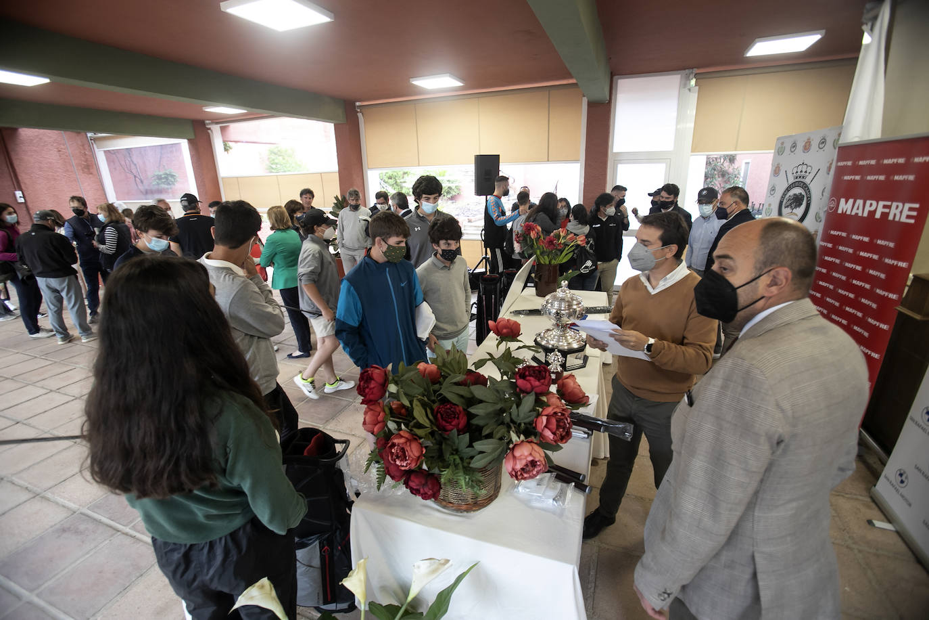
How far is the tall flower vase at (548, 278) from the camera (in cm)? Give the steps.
Edges: (543, 263), (543, 297)
Real size ≈ 25.2 cm
Apparent size = 297 − 263 = 34 px
Focal length ≈ 410 px
Distance from the camera = focal length × real size / apparent size = 410 × 25.2 / 34 = 303.9 cm
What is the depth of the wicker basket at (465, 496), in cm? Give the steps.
Edges: (434, 502), (502, 474)
Real size ≈ 21.0 cm
Apparent size = √((502 − 434)² + (502 − 474)²) = 74 px
Distance from the camera = focal length × real size / apparent size = 410 × 21.0 / 74 = 116.4 cm
